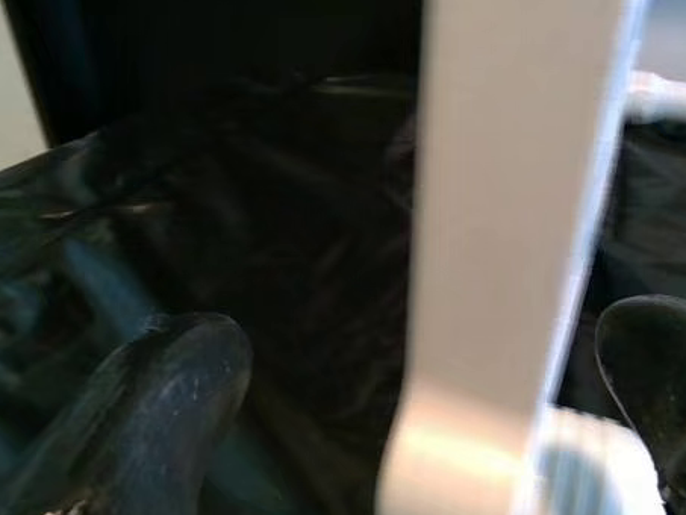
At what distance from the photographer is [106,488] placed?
0.062 meters

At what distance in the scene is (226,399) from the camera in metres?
0.092

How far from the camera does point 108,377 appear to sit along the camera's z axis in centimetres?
7.5

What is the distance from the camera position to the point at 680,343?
3.06 inches

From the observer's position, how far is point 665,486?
0.259ft

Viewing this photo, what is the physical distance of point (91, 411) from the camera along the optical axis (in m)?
0.069

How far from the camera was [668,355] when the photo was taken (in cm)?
8.0

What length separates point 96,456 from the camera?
0.064 m

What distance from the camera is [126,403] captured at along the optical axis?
0.229 ft
